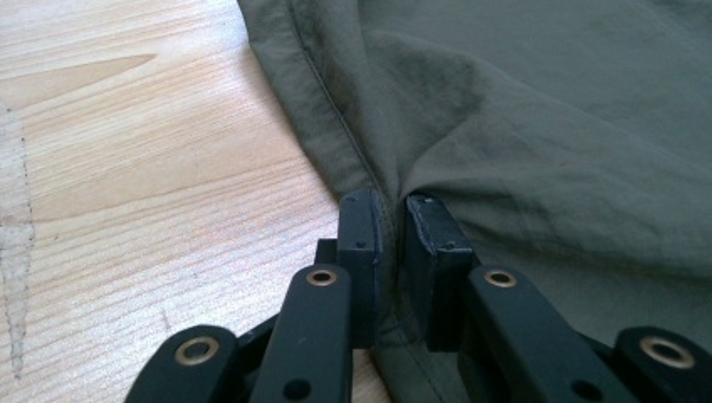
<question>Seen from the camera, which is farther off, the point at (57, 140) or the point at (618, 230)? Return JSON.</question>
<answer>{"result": "point at (57, 140)"}</answer>
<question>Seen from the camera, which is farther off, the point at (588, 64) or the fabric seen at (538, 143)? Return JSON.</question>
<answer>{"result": "point at (588, 64)"}</answer>
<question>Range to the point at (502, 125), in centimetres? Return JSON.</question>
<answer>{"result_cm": 11.2}</answer>
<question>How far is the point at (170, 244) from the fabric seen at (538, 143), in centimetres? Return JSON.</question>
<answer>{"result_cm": 11.5}</answer>
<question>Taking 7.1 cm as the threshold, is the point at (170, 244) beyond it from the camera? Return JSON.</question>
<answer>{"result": true}</answer>
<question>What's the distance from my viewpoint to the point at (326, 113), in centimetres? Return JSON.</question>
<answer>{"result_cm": 11.1}</answer>
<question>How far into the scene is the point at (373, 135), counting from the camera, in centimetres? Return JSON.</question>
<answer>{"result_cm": 10.2}</answer>
